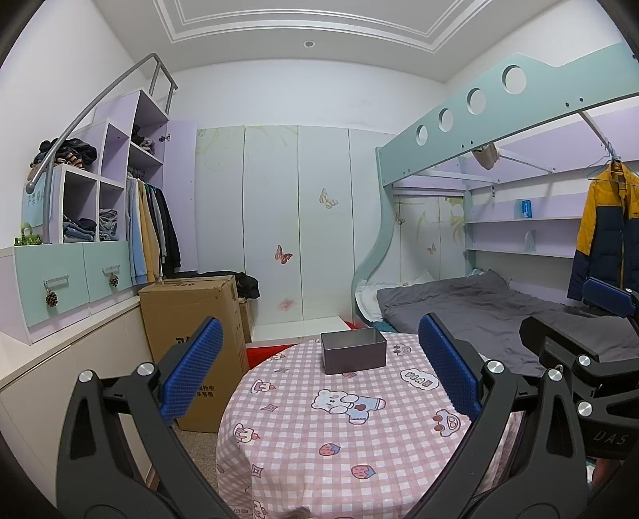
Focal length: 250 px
Who is nearer to the camera, the cardboard box at column 192, row 319 or the dark grey open-topped metal box at column 353, row 350? Reply in plain English.
Closer: the dark grey open-topped metal box
Who is nearer to the camera, the spot at column 491, row 193 or the spot at column 322, row 377? Reply in plain English.
Closer: the spot at column 322, row 377
Who is nearer to the camera, the pink checked cloth at column 344, row 435 or the spot at column 494, row 151? Reply in plain English.
Closer: the pink checked cloth at column 344, row 435
Who is nearer to the camera, the spot at column 175, row 105 or the spot at column 114, row 182? Reply in plain English.
Closer: the spot at column 114, row 182
